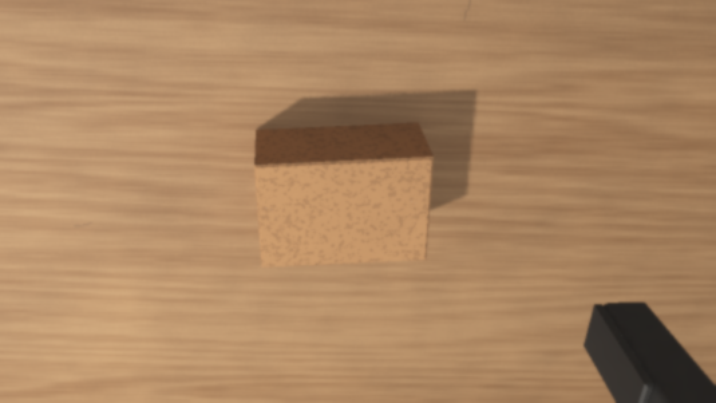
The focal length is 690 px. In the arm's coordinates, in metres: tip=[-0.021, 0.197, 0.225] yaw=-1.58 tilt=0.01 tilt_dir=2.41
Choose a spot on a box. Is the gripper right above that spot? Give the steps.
Box: at (343, 194)
Where the gripper would land: (273, 46)
Gap right in the image ≈ 0.023 m
Gap up in the image ≈ -0.045 m
Image right, in the arm's axes = (cos(yaw), sin(yaw)) = (cos(-1.58), sin(-1.58)) = (-0.009, -1.000)
Image up, in the arm's axes = (-sin(yaw), cos(yaw)) = (1.000, -0.009)
Move = gap right × image right + gap up × image up = 0.023 × (-0.009, -1.000) + (-0.045) × (1.000, -0.009) = (-0.045, -0.023) m
Goal = tip + move = (-0.021, 0.197) + (-0.045, -0.023) = (-0.066, 0.174) m
Length of the move = √((-0.045)² + (-0.023)²) = 0.051 m
Lined up (within 0.02 m)? 0.051 ≥ 0.02, so no
